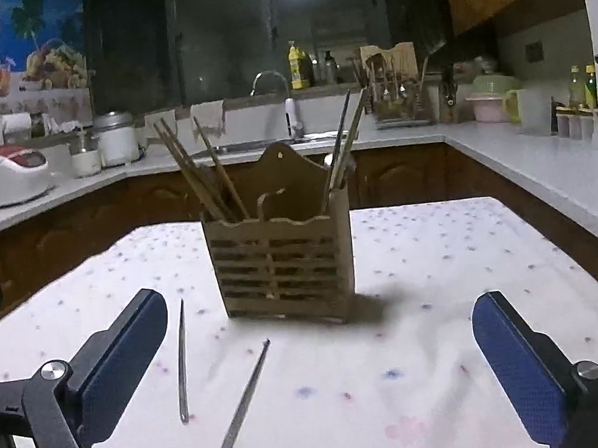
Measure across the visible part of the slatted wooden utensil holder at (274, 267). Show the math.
Actual span ≈ 18.3 cm
Edge pixels: (278, 149), (278, 316)
Apparent span = 316 - 149 = 167 px
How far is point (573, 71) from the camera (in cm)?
100.4
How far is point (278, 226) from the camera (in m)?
0.35
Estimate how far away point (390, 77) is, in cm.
166.9
